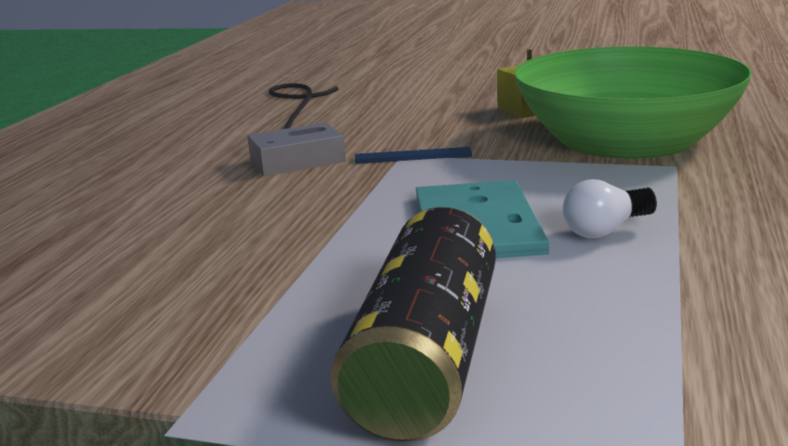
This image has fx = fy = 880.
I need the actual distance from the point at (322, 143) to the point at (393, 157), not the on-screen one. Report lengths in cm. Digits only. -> 5.6
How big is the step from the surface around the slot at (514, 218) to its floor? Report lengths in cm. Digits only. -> 0.5
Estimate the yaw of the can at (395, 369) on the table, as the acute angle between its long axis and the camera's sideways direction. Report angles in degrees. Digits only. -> 78
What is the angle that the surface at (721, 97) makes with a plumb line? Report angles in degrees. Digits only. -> 14
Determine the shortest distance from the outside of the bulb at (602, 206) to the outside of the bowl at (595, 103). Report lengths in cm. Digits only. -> 9.5
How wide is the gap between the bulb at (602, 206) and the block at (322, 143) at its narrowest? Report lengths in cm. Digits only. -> 21.4
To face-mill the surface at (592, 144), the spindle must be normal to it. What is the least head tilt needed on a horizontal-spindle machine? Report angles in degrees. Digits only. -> 42
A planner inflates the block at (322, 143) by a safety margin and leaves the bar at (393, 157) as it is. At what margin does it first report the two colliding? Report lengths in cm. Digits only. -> 0.7
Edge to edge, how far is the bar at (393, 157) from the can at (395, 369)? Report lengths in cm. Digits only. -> 22.8
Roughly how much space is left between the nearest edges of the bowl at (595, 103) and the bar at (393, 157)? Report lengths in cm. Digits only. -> 5.6
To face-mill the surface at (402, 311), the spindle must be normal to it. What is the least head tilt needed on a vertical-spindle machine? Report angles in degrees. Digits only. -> 4
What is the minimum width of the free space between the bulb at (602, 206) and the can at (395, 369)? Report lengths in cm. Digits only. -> 8.4
